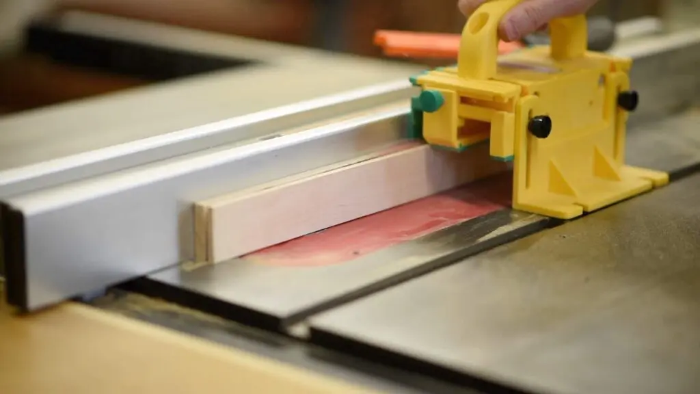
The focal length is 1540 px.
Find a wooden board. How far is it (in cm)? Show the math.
Pixel: (331, 198)
Opposite edges: (197, 235), (505, 164)
Apparent span = sqrt((505 - 197)^2 + (235 - 164)^2) = 316 px
Physical span ≈ 26.4 cm
Depth = focal length * physical span / apparent span = 1540 * 26.4 / 316 = 128.7 cm
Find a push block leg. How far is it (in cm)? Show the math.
Pixel: (572, 170)
Opposite edges: (516, 156), (663, 185)
Apparent span = sqrt((663 - 516)^2 + (185 - 156)^2) = 150 px
Physical span ≈ 13.2 cm
Depth = focal length * physical span / apparent span = 1540 * 13.2 / 150 = 135.5 cm
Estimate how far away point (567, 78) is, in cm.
135.2
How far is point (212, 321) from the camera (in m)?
1.144
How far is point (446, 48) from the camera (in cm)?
151.0
